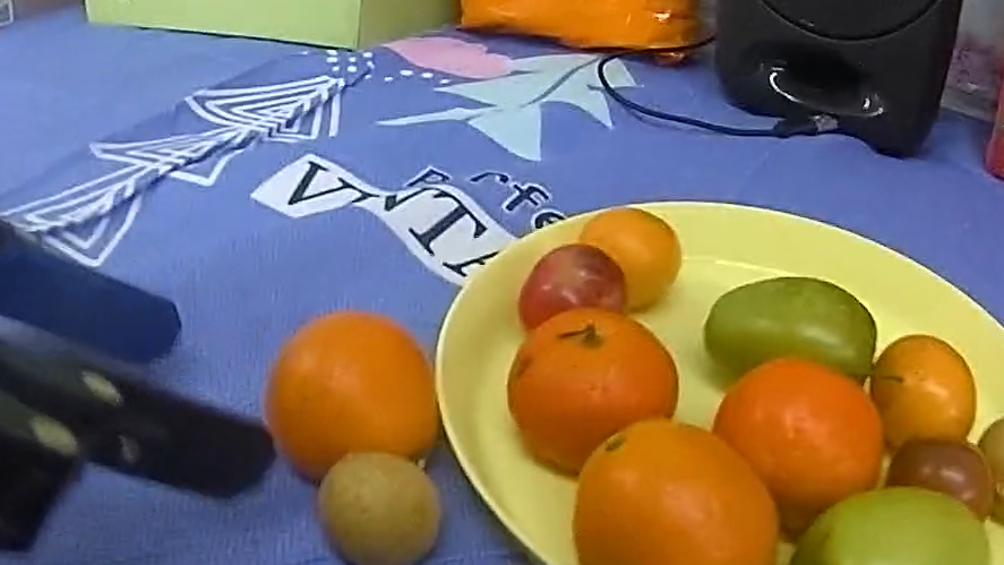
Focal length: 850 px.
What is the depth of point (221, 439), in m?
0.16
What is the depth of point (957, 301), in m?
0.23
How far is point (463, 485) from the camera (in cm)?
20.6
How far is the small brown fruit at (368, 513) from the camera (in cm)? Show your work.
Physical size: about 2.6 cm
Opposite edges: (319, 513), (442, 513)
Size in the image = 442 - 319 = 123 px
Depth = focal length * physical size / size in the image = 850 * 2.6 / 123 = 18.0 cm
